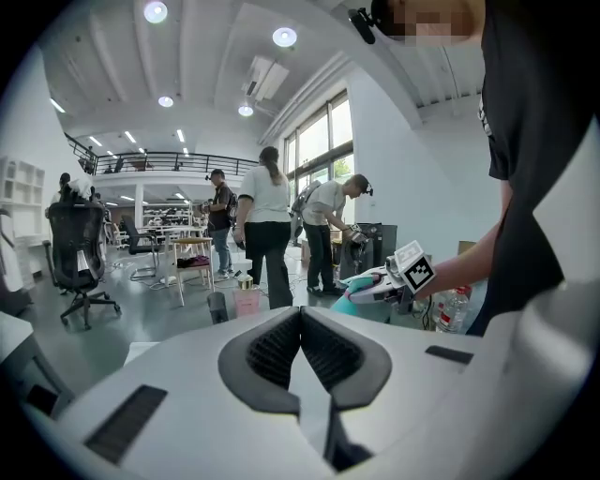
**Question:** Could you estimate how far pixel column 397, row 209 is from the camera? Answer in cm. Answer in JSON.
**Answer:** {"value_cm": 208}

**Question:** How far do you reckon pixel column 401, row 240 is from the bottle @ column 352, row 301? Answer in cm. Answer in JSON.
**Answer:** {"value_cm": 233}

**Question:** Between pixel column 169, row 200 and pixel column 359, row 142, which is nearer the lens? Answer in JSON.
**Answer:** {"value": "pixel column 359, row 142"}

